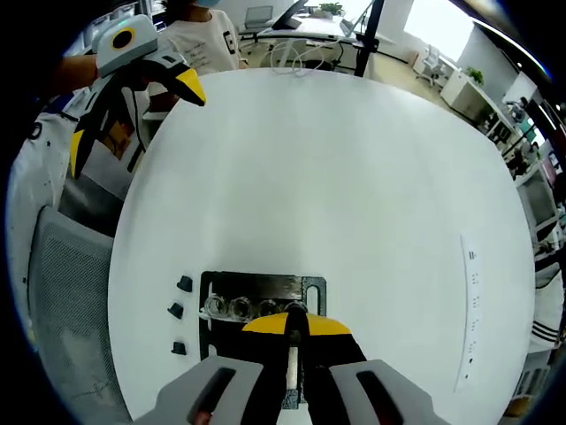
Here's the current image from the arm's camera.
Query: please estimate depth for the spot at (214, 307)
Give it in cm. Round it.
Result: 14
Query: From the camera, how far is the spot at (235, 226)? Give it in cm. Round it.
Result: 22
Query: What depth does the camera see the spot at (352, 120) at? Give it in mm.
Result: 297
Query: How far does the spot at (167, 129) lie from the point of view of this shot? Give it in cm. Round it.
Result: 28
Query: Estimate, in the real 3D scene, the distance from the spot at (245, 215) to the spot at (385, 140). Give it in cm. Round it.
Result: 27
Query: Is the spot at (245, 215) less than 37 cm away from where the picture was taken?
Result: yes
